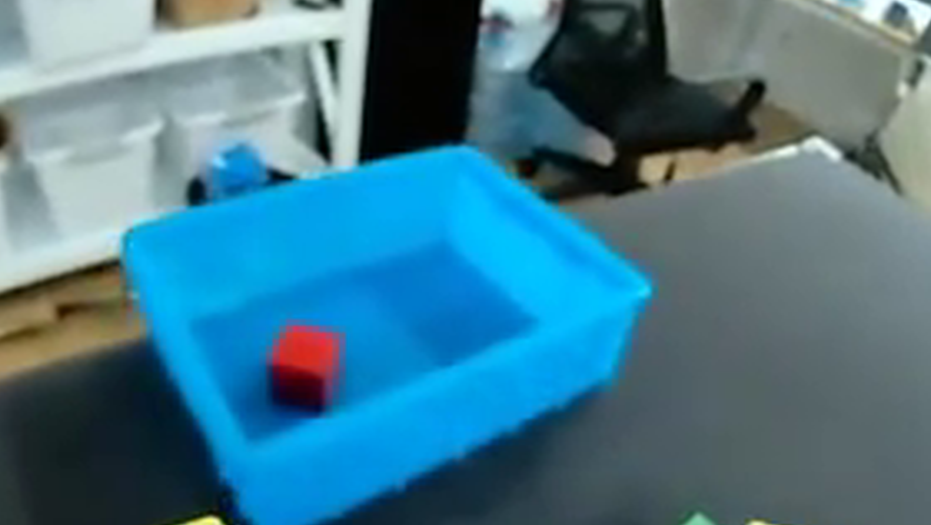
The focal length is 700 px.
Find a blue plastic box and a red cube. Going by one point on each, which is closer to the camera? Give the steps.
Blue plastic box: pixel (477, 307), depth ~ 43.2 cm
Red cube: pixel (307, 357), depth ~ 33.2 cm
Comparison: 33.2 < 43.2
Closer: red cube
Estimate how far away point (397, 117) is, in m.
1.797
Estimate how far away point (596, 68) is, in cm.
167.1
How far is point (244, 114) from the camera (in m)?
1.398
